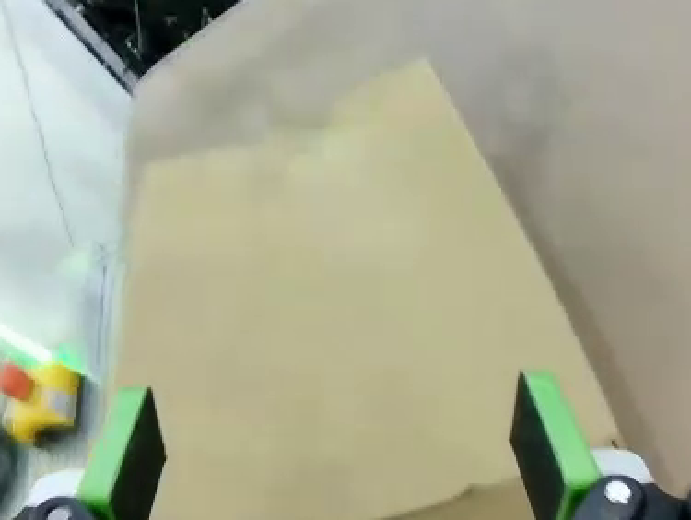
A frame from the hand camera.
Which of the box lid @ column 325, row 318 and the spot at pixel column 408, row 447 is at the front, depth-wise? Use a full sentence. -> Weighing the box lid @ column 325, row 318 against the spot at pixel column 408, row 447 for camera distance, the nearer is the spot at pixel column 408, row 447.
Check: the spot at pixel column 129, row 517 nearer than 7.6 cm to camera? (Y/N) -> N
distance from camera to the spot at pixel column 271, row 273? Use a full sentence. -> From the lens, the spot at pixel column 271, row 273 is about 30.5 cm away.
